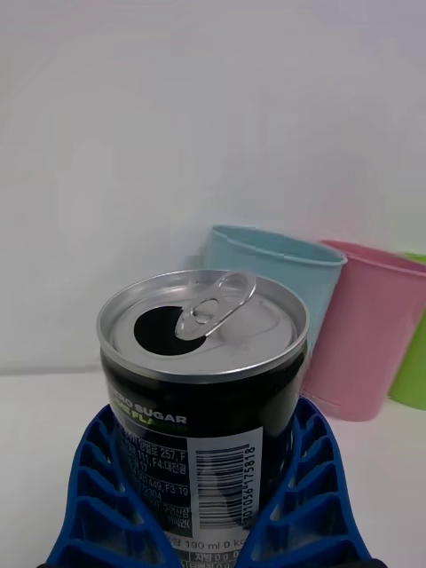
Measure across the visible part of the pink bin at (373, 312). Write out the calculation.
Actual span ≈ 25.9 cm
Opposite edges: (353, 420), (378, 251)
Span in the image = √((378 − 353)² + (420 − 251)²) = 171 px
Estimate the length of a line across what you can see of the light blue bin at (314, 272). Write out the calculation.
Actual span ≈ 14.7 cm
Opposite edges: (205, 253), (329, 300)
Span in the image = √((329 − 205)² + (300 − 253)²) = 133 px
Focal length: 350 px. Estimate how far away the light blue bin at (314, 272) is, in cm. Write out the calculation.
Depth = focal length × actual span ÷ span in the image = 350 × 14.7 ÷ 133 = 38.7 cm
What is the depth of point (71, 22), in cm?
34.6
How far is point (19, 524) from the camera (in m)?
0.275
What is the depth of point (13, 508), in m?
0.286
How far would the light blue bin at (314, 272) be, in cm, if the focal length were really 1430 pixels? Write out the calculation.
Depth = focal length × actual span ÷ span in the image = 1430 × 14.7 ÷ 133 = 158.1 cm
